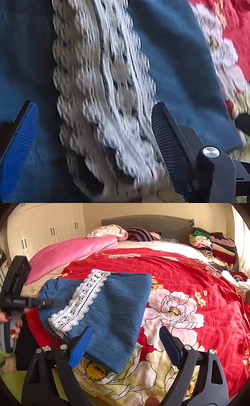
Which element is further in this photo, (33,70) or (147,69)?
(147,69)

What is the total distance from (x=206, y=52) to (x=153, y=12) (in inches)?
3.18

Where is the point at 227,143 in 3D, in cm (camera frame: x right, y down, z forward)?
(10.3, 4.6, 21.4)

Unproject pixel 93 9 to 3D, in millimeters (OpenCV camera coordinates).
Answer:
(-21, -62, 147)

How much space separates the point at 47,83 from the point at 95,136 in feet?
0.141

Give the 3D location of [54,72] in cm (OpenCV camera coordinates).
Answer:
(-4.3, -1.7, 13.6)

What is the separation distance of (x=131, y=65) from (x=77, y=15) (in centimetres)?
5.3

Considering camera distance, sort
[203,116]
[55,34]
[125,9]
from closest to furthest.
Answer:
[55,34] → [125,9] → [203,116]

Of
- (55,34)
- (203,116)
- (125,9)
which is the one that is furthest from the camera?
(203,116)

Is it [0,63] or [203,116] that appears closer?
[0,63]

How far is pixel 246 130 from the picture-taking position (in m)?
0.171

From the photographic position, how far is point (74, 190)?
4.86 inches

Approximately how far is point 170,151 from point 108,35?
3.61 inches

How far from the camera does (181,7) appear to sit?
0.238 metres

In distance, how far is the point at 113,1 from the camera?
0.544 ft

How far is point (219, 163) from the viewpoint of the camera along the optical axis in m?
0.075

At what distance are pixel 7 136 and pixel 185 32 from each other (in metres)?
0.205

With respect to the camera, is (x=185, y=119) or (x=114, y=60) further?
(x=185, y=119)

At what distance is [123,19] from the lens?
0.173 metres

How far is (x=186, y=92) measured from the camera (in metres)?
0.207

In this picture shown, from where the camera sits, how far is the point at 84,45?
13.8 centimetres

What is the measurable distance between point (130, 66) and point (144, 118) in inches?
1.50

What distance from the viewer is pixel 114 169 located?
126mm
